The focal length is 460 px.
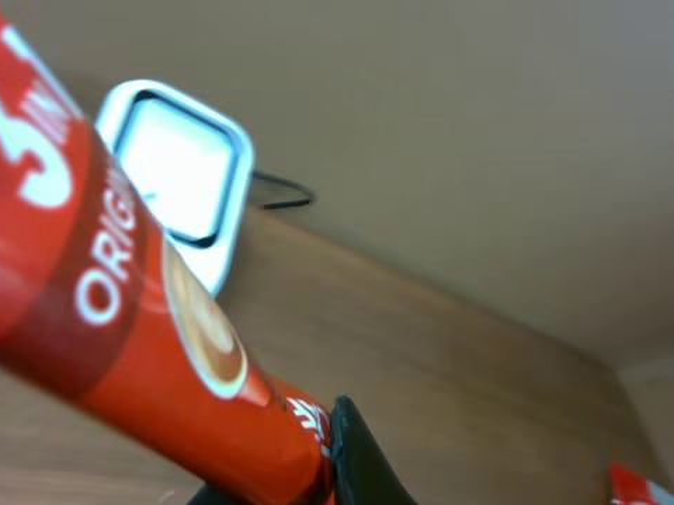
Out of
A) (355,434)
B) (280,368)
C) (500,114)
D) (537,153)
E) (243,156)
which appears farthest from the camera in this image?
(537,153)

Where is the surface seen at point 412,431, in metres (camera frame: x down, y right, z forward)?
(0.150, 0.062, 0.386)

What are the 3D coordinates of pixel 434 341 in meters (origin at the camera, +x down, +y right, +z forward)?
(0.092, 0.100, 0.480)

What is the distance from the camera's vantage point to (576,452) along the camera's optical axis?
548 mm

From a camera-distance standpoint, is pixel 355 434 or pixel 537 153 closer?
pixel 355 434

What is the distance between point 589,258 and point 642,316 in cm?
18.7

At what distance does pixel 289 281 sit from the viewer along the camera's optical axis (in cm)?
38.7

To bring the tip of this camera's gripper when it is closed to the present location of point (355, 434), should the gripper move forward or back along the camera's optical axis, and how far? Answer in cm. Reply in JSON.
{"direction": "back", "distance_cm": 2.0}

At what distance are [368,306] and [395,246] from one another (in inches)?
2.84

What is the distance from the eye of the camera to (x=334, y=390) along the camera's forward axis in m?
0.353

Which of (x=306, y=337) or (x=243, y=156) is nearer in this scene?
(x=243, y=156)

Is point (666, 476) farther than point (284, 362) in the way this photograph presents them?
Yes

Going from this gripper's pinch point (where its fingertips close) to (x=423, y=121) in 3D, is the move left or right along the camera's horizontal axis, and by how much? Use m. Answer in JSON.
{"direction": "right", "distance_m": 0.073}

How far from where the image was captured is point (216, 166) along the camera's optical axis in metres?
0.276

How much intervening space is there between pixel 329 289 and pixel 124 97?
0.772ft

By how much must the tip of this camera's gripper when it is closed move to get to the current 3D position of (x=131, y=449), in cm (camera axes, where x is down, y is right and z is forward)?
(7.1, -10.3, 14.0)

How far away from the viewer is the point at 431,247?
18.88 inches

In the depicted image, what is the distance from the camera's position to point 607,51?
32.5cm

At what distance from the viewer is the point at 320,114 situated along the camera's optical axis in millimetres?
341

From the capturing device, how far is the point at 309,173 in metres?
0.385

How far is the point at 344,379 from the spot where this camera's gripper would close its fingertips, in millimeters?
280

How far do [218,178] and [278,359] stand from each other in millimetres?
141

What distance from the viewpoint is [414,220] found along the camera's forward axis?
44.5 cm

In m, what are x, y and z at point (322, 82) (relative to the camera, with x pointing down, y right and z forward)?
(-0.120, -0.011, 0.320)

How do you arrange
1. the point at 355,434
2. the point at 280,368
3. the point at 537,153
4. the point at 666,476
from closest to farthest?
the point at 355,434 → the point at 280,368 → the point at 537,153 → the point at 666,476

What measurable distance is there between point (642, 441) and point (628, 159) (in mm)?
496

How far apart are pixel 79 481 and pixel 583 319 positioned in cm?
61.3
